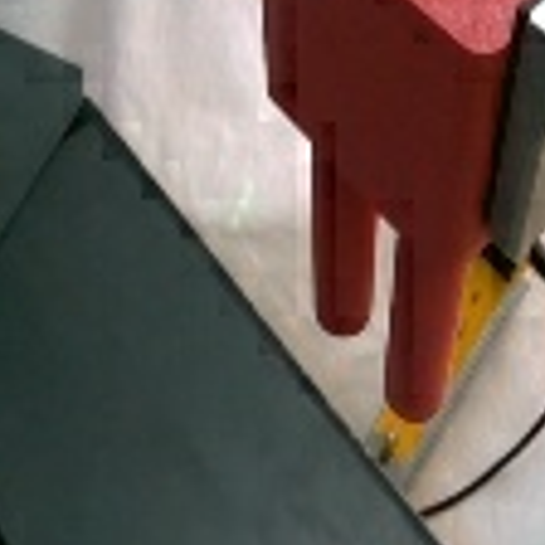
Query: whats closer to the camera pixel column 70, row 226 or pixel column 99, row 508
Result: pixel column 99, row 508
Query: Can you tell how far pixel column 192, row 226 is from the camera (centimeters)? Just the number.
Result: 62.5
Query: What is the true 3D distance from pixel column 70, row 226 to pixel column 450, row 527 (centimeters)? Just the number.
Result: 34.5
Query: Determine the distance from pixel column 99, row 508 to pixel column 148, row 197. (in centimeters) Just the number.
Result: 20.5
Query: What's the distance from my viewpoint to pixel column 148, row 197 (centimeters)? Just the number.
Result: 63.5
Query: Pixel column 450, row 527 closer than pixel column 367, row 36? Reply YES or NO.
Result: NO.
